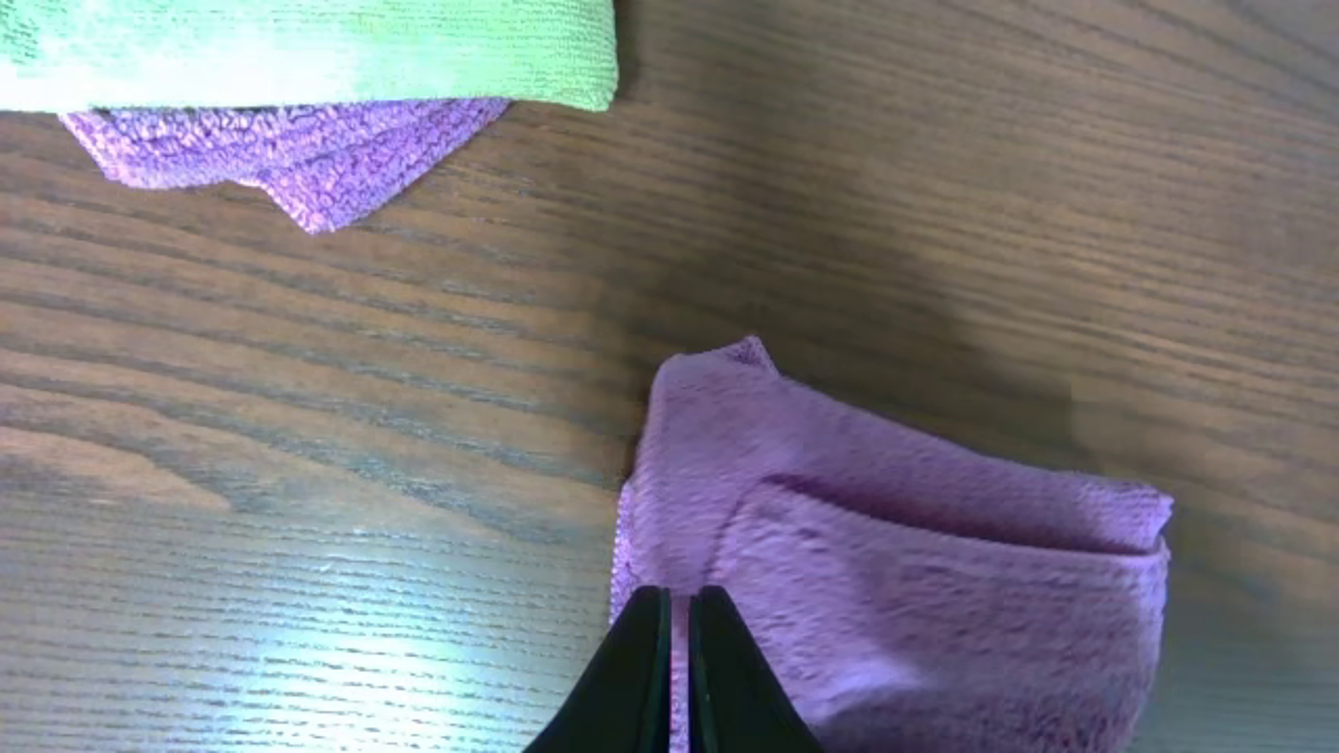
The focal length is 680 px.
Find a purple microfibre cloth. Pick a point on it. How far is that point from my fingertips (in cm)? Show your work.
Where the fingertips would meet: at (668, 617), depth: about 9.5 cm
Purple microfibre cloth: at (942, 574), depth: about 15.5 cm
Forward = object depth - fingertip depth = 15.5 - 9.5 = 6.0 cm
Right of the fingertips: about 6.2 cm
Down from the fingertips: about 1.1 cm
Total distance = sqrt(forward^2 + right^2 + down^2) = sqrt(6.0^2 + 6.2^2 + 1.1^2) = 8.7 cm
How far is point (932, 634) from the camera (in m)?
0.16
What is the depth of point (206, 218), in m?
0.19
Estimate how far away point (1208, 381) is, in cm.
24.4
